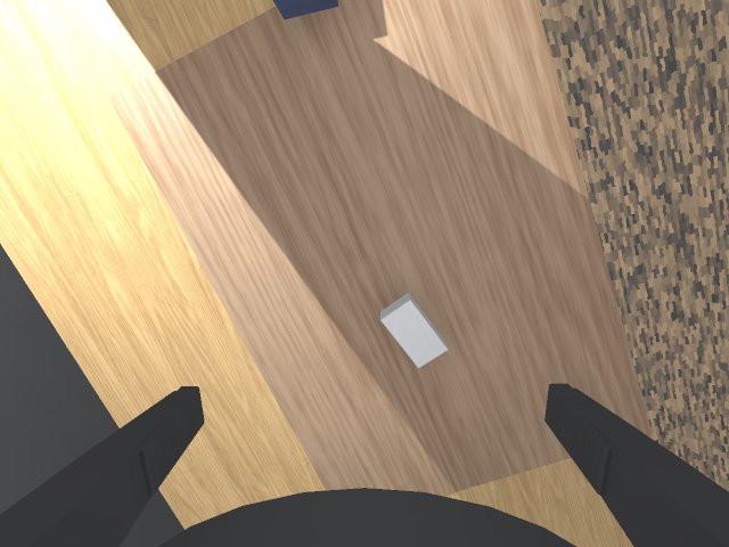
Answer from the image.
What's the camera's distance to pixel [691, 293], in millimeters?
1054 millimeters

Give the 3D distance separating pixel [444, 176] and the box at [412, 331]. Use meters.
0.171 meters

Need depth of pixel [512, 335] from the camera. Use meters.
0.413 meters

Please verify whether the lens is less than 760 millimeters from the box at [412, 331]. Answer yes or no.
Yes

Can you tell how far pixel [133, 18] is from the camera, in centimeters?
34.6 centimeters

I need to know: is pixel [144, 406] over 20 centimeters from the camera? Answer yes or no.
Yes

